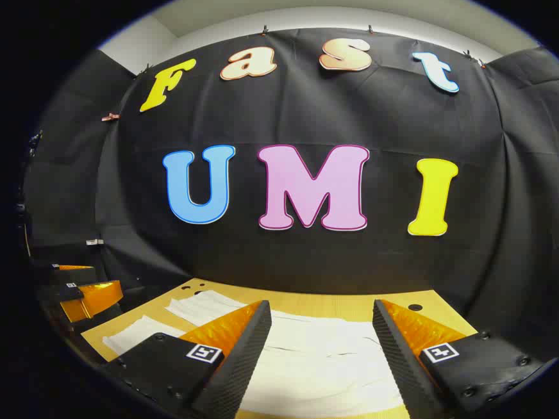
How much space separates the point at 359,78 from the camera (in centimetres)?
54.2

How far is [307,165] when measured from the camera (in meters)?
0.632

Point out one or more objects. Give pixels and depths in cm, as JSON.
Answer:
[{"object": "trousers", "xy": [322, 355], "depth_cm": 36.6}, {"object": "tabletop", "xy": [348, 304], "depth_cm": 63.1}]

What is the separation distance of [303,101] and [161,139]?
585 millimetres

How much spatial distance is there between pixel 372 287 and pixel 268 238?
44.7cm

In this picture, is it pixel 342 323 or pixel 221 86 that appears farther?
pixel 221 86

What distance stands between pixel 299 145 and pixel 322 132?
0.090 metres

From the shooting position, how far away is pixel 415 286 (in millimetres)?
628

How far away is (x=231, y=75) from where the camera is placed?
646 millimetres

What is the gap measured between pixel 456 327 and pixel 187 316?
2.847 feet

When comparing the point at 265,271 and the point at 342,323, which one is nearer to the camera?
the point at 342,323

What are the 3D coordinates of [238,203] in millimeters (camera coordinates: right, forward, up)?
(-147, 713, 24)

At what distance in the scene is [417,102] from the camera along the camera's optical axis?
0.508 metres

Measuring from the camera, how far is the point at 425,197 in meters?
0.562

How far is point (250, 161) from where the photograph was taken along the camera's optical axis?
2.224 ft

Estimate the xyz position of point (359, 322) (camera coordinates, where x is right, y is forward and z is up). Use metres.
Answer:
(0.226, 0.500, -0.393)

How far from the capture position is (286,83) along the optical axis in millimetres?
602

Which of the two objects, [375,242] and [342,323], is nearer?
[342,323]
